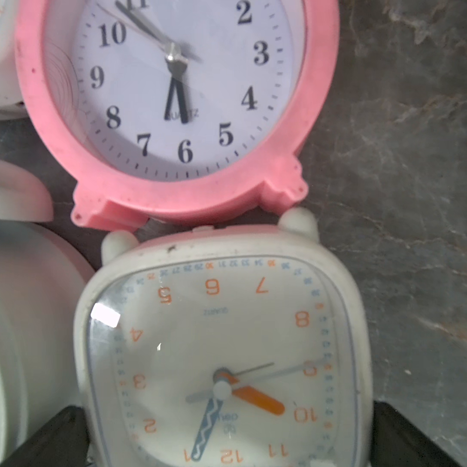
[request] How far do the arm's fingertips sit from the pink clock near (175, 92)?
[reply] ~10.7cm.
